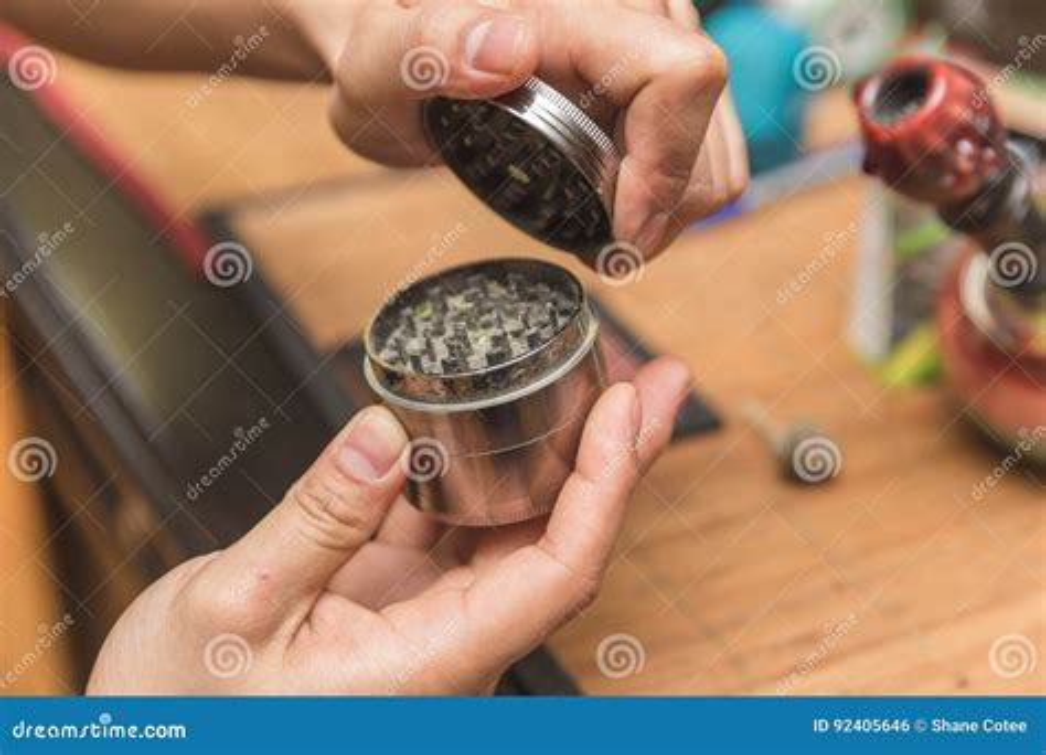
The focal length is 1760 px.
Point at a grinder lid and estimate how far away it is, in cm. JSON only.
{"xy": [532, 162], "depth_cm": 45.0}
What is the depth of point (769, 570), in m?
0.500
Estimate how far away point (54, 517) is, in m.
0.542
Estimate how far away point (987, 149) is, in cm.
45.2
